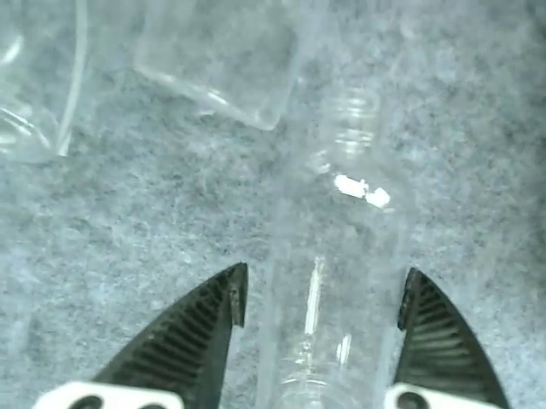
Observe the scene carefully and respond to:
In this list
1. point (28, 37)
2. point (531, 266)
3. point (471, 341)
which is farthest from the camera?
point (531, 266)

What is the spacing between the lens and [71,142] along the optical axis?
128mm

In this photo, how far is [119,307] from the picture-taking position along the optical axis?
0.14 meters

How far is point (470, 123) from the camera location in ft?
0.43

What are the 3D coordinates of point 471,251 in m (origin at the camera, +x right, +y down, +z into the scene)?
(0.069, 0.017, 0.142)

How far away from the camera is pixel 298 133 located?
131 mm

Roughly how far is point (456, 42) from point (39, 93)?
13.7cm

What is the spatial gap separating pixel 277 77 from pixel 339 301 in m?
0.08

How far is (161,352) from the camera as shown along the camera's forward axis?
0.09m

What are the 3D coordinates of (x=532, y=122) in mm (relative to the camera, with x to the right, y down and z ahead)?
(86, -28, 132)

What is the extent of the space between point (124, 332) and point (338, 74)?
0.12 metres

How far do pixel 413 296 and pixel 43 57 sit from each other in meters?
0.13

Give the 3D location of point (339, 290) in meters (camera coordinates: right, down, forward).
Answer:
(0.020, 0.030, 0.136)

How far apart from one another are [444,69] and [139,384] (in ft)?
0.41

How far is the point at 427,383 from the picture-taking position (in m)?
0.08

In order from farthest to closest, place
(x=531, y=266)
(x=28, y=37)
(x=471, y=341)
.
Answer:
(x=531, y=266)
(x=28, y=37)
(x=471, y=341)

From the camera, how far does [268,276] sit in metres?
0.14

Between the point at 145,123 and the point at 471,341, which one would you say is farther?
the point at 145,123

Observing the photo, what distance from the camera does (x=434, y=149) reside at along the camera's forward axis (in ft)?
0.44

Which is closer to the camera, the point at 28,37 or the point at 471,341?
the point at 471,341

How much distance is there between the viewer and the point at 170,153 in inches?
5.15

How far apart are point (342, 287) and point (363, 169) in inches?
1.66
